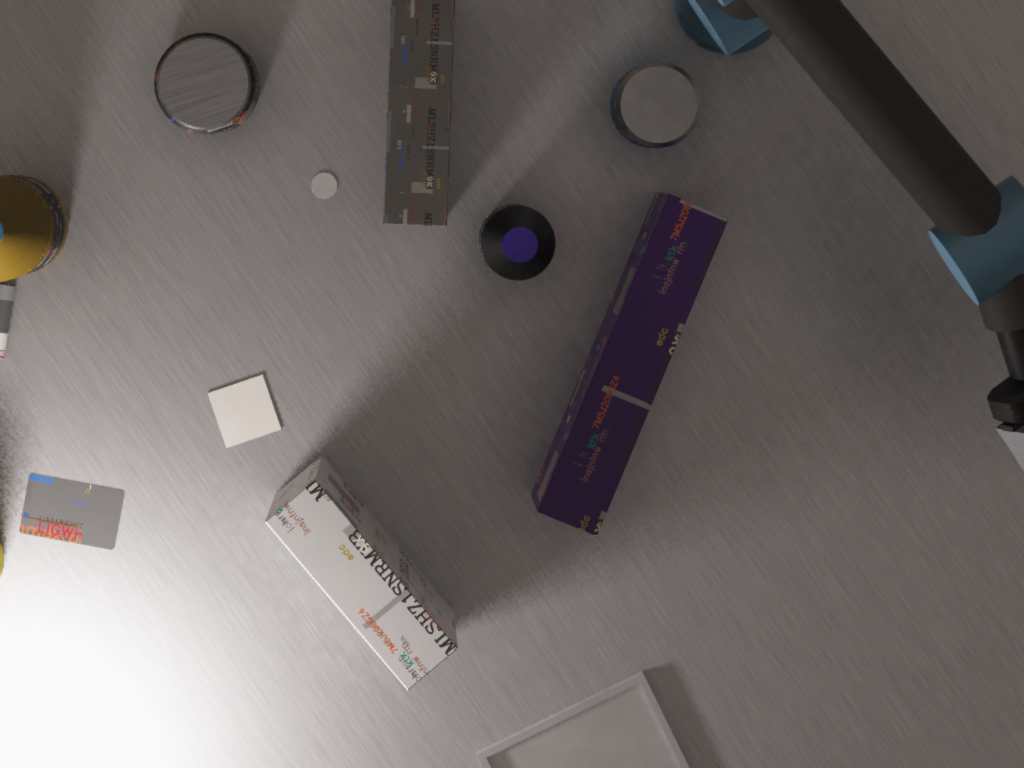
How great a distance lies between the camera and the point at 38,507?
3.771 m

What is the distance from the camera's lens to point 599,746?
3793mm

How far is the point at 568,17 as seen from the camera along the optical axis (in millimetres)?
3760

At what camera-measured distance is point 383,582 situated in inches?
137.78

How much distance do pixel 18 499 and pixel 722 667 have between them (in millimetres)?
644

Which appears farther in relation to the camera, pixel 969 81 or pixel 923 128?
pixel 969 81

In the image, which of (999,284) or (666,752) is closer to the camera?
(999,284)

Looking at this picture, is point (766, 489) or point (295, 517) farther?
point (766, 489)

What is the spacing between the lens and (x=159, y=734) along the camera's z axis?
3.786 m

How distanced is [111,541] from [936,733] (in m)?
0.756

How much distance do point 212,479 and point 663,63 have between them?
548mm

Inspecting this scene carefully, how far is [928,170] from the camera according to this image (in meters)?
3.418

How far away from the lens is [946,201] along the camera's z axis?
3432 mm

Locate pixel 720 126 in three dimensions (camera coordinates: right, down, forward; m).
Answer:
(0.185, -0.228, 3.769)

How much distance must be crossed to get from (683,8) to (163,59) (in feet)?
1.526

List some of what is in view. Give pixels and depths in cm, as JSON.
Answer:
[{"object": "can", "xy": [655, 105], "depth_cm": 365.6}, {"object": "tile", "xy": [244, 411], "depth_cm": 376.8}]

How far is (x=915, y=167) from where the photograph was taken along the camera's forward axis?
341.7 centimetres

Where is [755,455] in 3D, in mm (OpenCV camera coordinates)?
(217, 64, 3786)
